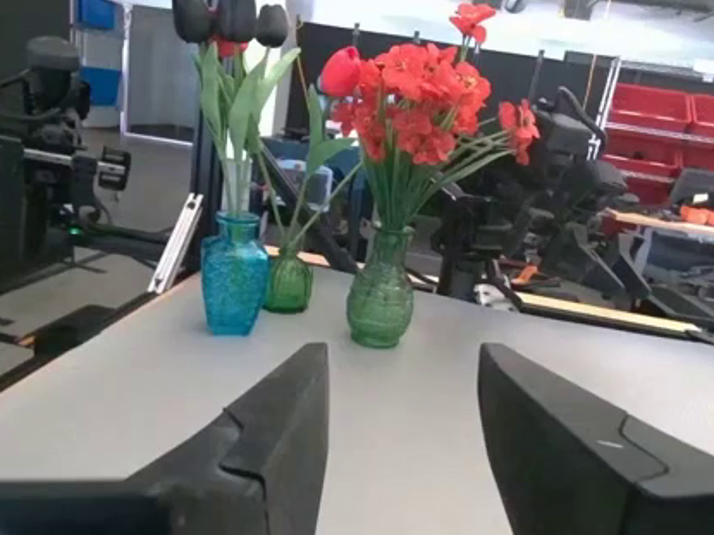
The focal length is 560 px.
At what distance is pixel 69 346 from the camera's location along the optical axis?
1.695 feet

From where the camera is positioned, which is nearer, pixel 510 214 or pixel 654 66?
pixel 510 214

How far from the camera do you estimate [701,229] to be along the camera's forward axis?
109.78 inches

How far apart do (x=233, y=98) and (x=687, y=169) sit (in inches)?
146.19

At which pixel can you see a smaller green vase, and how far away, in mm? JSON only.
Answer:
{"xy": [288, 281], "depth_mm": 667}

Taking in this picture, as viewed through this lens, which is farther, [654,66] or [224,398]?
[654,66]

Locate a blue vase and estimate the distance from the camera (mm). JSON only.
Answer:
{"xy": [236, 277], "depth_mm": 560}

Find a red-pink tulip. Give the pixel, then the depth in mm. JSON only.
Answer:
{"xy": [338, 71], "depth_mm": 506}

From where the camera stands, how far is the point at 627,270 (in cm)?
60.4

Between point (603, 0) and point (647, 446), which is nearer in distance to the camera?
point (647, 446)

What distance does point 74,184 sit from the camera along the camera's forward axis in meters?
0.744

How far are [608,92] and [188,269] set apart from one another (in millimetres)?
3874

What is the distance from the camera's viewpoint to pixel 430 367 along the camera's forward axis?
0.582 meters

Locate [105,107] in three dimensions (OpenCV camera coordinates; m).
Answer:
(-2.050, -1.303, 4.504)

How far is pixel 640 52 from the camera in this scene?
4.199 m

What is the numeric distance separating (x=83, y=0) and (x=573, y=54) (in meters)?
3.691

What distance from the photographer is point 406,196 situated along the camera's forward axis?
0.558 metres

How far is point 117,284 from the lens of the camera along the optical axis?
2942 millimetres

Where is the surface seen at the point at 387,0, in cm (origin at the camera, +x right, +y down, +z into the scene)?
(25.8, -223.8, 466.6)

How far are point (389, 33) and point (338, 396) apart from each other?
470.2 centimetres
